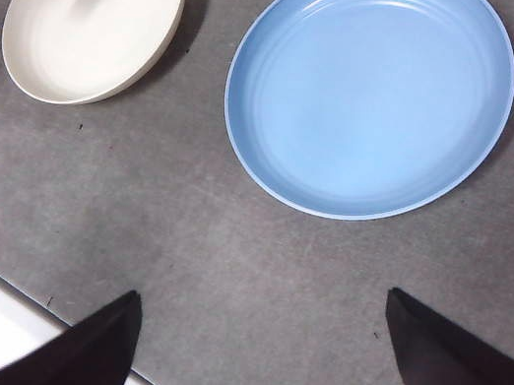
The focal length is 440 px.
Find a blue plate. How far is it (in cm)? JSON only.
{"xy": [370, 86], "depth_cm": 33.4}
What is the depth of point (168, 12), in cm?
40.1
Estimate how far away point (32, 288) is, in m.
0.380
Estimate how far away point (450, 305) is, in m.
0.283
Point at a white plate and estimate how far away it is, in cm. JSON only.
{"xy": [84, 33], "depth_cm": 43.4}
